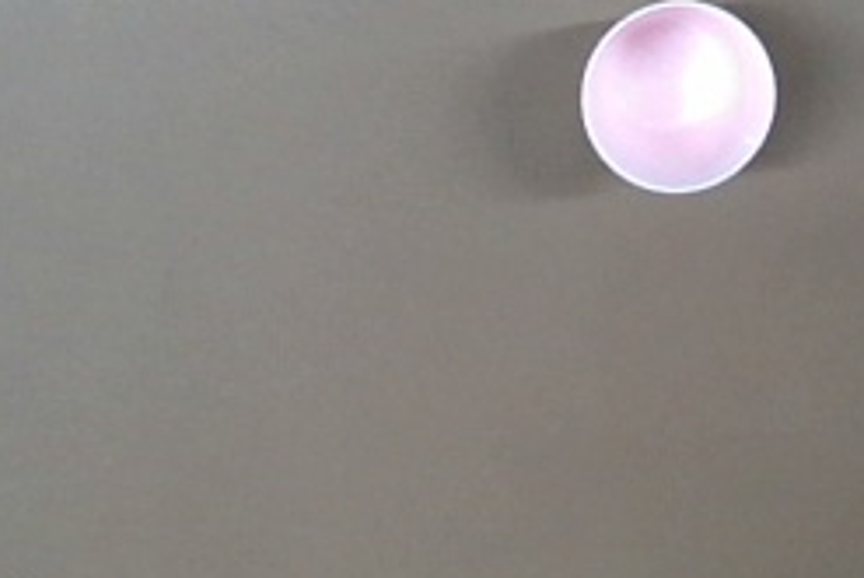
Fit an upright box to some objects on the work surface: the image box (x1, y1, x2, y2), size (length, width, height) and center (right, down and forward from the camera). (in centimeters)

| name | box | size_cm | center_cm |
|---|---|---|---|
| pink cup | [581, 0, 777, 193] | [7.6, 7.2, 6.3] | [10.5, -8.6, 57.7] |

